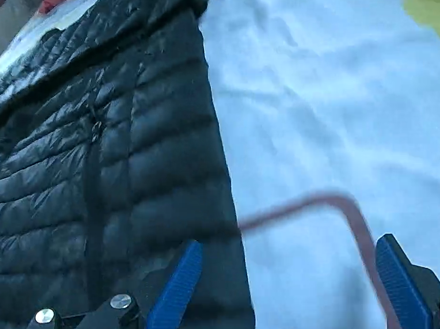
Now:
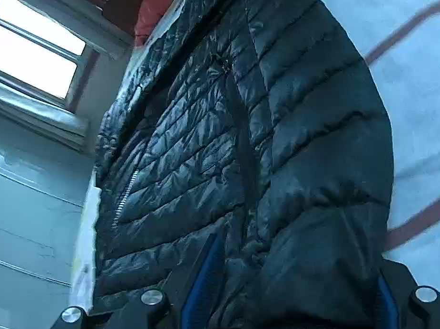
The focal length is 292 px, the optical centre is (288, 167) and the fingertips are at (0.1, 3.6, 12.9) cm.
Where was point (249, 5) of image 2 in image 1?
[146, 62]
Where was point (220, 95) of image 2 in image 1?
[82, 168]
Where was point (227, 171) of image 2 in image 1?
[72, 279]
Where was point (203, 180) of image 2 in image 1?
[48, 273]
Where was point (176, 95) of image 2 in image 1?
[41, 125]
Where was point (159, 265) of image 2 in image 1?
out of view
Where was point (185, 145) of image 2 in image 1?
[35, 208]
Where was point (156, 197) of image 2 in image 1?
out of view
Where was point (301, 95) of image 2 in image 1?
[166, 240]
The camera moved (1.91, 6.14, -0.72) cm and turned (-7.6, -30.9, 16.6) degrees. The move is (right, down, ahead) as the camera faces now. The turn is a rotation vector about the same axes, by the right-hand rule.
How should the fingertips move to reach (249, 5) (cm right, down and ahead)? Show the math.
Match in image 1: (146, 62)
Lens distortion: too large to triangulate
Estimated depth ≈ 26.1 cm
Right of the camera ≈ -4.0 cm
Down from the camera ≈ -16.5 cm
Offset = (right, down, depth) - fingertips = (-4.0, -16.5, 26.1) - (0.1, 3.6, 12.9) = (-4.1, -20.1, 13.2) cm
Between the fingers? no
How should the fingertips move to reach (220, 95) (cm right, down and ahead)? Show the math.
Match in image 1: (82, 168)
Lens distortion: too large to triangulate
Estimated depth ≈ 22.2 cm
Right of the camera ≈ -5.4 cm
Down from the camera ≈ -5.7 cm
Offset = (right, down, depth) - fingertips = (-5.4, -5.7, 22.2) - (0.1, 3.6, 12.9) = (-5.5, -9.3, 9.3) cm
Between the fingers? no
